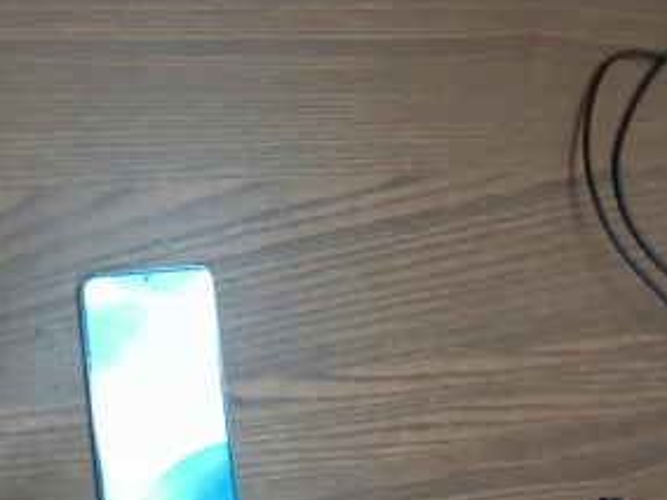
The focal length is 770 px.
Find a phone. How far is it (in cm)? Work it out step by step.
Pixel: (158, 397)
Opposite edges: (92, 421), (225, 407)
Size in pixels = sqrt((225 - 92)^2 + (421 - 407)^2) = 134 px
Real size ≈ 7.4 cm
Depth = focal length * real size / size in pixels = 770 * 7.4 / 134 = 42.5 cm
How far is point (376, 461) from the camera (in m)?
0.460
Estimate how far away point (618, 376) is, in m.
0.516
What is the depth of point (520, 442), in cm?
48.8
